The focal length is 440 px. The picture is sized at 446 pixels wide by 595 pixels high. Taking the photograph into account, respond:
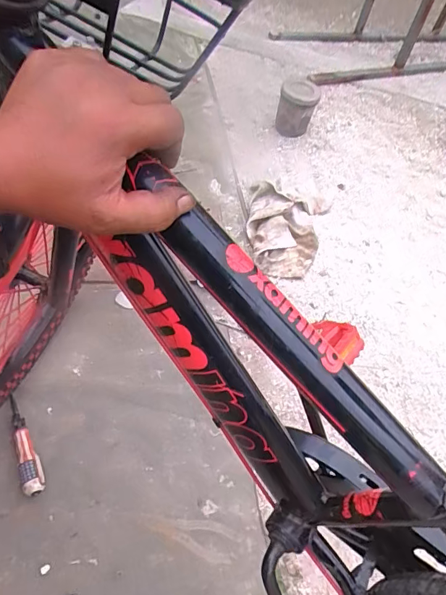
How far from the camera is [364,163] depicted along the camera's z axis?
1.238 meters

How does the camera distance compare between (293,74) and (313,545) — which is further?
(293,74)

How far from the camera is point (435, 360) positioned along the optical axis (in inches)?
36.12

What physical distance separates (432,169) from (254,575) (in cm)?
113.1

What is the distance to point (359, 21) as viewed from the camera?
152.0cm

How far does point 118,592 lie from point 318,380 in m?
0.548

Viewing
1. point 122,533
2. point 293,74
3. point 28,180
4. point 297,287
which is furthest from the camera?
point 293,74

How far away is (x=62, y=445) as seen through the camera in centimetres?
75.2

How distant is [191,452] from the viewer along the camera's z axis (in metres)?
0.761

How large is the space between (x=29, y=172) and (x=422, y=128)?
1380 millimetres

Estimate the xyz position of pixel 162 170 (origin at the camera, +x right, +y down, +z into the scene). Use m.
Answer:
(-0.042, -0.089, 0.307)

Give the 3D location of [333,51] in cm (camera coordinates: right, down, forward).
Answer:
(37.5, -83.2, 147.4)

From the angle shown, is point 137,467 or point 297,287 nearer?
point 137,467

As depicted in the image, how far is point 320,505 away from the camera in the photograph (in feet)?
1.372

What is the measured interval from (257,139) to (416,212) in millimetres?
483

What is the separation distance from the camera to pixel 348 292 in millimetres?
1007

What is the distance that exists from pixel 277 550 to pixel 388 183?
1035mm

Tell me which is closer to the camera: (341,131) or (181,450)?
(181,450)

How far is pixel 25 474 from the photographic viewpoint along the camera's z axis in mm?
689

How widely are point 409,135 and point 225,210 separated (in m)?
0.665

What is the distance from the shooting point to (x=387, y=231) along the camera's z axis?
43.74 inches

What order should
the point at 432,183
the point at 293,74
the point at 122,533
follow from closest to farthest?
the point at 122,533 < the point at 432,183 < the point at 293,74

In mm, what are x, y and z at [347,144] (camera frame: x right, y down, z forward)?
(364, -447, 1275)
